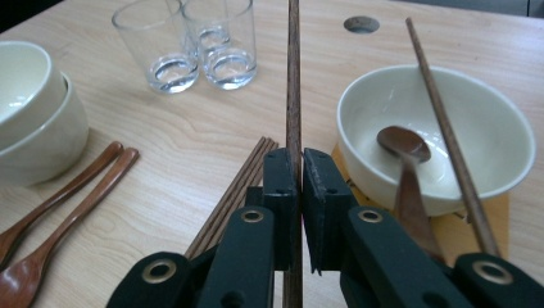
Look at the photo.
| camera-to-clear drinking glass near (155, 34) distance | 0.28 m |
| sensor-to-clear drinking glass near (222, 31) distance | 0.27 m |
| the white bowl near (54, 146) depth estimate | 0.24 m |
